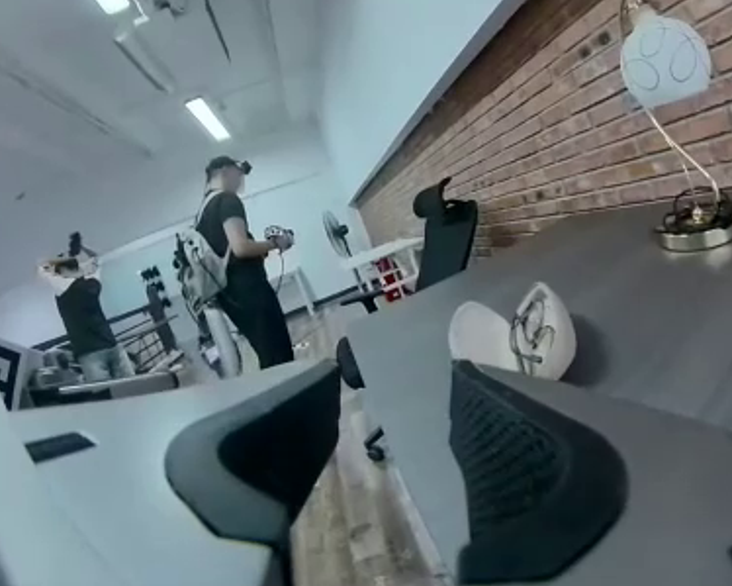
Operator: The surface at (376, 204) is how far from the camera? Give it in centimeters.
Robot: ~345.7 centimeters
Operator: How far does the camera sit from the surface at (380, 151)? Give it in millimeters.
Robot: ~2092 millimeters
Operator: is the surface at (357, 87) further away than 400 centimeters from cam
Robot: no
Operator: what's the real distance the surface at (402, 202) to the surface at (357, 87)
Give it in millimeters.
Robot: ~1062 millimeters
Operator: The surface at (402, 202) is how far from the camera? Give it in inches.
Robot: ~98.7 inches
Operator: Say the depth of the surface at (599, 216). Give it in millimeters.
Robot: ~676 millimeters
